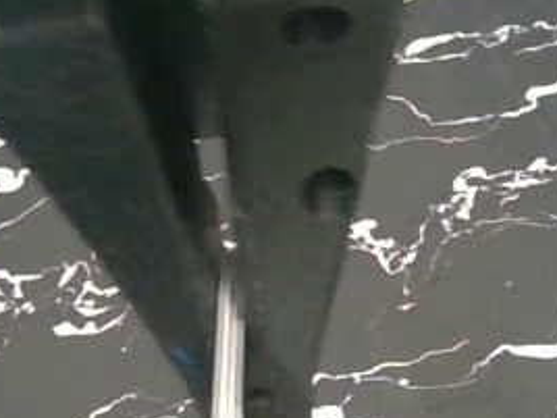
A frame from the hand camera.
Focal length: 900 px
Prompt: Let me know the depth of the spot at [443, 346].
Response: approximately 373 mm

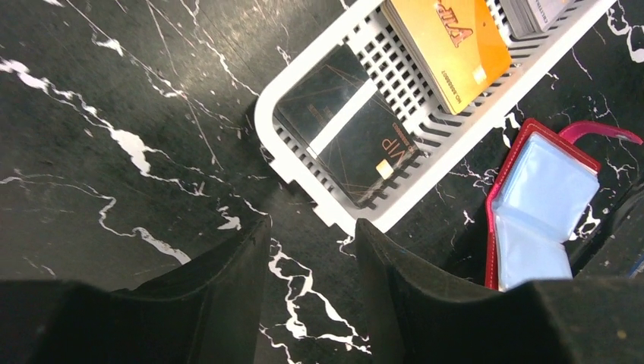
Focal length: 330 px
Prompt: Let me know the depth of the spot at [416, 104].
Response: approximately 225 mm

